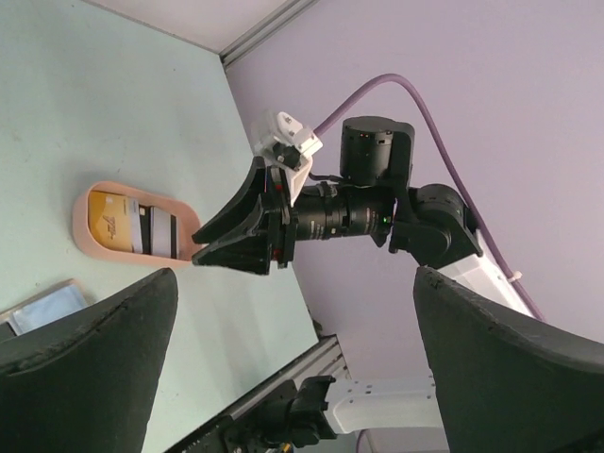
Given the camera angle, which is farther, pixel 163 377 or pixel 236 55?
pixel 236 55

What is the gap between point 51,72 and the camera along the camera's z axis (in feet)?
1.880

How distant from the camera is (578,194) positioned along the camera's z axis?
0.698m

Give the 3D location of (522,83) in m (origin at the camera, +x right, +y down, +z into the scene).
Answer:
(0.392, -0.254, 0.720)

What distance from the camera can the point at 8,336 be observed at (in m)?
0.414

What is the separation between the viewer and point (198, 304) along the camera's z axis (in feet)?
2.131

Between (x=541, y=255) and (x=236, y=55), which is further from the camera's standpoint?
(x=236, y=55)

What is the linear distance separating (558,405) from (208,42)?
1021mm

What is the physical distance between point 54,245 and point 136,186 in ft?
0.547

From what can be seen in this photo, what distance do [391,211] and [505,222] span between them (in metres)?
0.453

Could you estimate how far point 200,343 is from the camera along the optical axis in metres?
0.628

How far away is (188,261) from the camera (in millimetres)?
627

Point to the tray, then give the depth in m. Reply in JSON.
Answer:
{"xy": [80, 222], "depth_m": 0.504}

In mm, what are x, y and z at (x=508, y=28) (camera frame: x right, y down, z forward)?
(368, -353, 722)

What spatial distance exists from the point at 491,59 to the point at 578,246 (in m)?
0.368

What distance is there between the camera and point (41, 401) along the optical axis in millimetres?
71

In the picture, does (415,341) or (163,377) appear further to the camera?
(415,341)

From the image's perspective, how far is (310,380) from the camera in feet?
2.080
